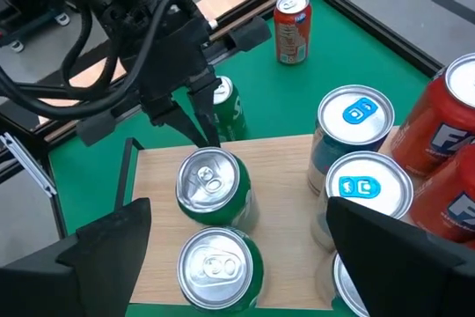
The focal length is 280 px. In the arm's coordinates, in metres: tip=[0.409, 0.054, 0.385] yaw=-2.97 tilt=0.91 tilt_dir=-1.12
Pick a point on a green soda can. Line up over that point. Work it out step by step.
Green soda can: at (220, 260)
Where the gripper would land: (292, 276)
Gap right in the image ≈ -0.039 m
Gap up in the image ≈ -0.002 m
Image right, in the arm's axes = (cos(yaw), sin(yaw)) = (cos(-2.97), sin(-2.97)) = (-0.985, -0.171)
Image up, in the arm's axes = (-sin(yaw), cos(yaw)) = (0.171, -0.985)
Move = gap right × image right + gap up × image up = -0.039 × (-0.985, -0.171) + (-0.002) × (0.171, -0.985) = (0.038, 0.009) m
New position = tip + move = (0.409, 0.054) + (0.038, 0.009) = (0.447, 0.063) m
Distance to move = √(0.038² + 0.009²) = 0.039 m
Lined up to begin with (within 0.02 m)? 0.039 ≥ 0.02, so no
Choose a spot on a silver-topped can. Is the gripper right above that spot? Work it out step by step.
Silver-topped can: at (366, 180)
Where the gripper would land: (292, 276)
Gap right in the image ≈ 0.065 m
Gap up in the image ≈ 0.042 m
Image right, in the arm's axes = (cos(yaw), sin(yaw)) = (cos(-2.97), sin(-2.97)) = (-0.985, -0.171)
Image up, in the arm's axes = (-sin(yaw), cos(yaw)) = (0.171, -0.985)
Move = gap right × image right + gap up × image up = 0.065 × (-0.985, -0.171) + 0.042 × (0.171, -0.985) = (-0.057, -0.052) m
New position = tip + move = (0.409, 0.054) + (-0.057, -0.052) = (0.352, 0.002) m
Distance to move = √((-0.057)² + (-0.052)²) = 0.077 m
Lined up (within 0.02 m)? 0.077 ≥ 0.02, so no
